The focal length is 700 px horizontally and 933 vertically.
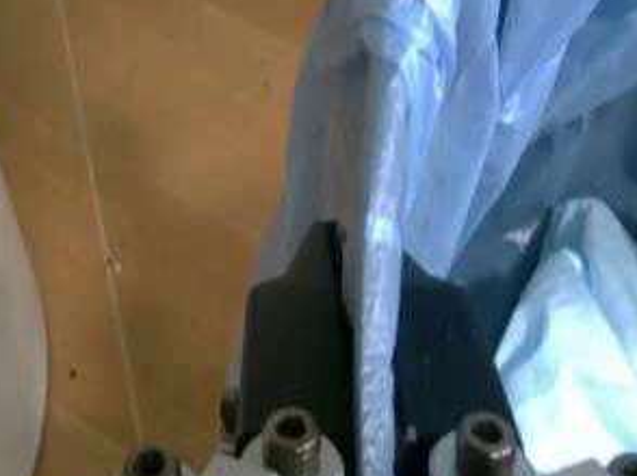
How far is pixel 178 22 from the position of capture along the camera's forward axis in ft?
2.121

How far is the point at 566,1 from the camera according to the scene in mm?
170

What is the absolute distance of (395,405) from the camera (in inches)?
3.93

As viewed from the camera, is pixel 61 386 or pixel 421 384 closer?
pixel 421 384

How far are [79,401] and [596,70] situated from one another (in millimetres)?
402

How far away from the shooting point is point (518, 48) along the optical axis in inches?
6.88

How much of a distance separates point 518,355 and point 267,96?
434mm

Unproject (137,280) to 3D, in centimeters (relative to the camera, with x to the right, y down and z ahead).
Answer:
(-13.9, 2.5, 53.6)

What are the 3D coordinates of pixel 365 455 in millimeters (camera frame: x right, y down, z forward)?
(6, 22, 95)

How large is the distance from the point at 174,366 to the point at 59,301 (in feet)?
0.320

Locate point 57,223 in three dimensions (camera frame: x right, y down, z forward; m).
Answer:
(-0.206, -0.008, 0.547)

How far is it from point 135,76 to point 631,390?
49.1cm

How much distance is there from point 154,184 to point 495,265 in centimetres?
38.0

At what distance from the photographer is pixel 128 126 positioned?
594 mm

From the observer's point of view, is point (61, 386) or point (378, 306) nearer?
point (378, 306)

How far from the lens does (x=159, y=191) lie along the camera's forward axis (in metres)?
0.572

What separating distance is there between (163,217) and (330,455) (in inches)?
19.17

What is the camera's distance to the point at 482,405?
99 millimetres

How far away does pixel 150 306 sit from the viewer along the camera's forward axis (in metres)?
0.529

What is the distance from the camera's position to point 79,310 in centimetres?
52.2
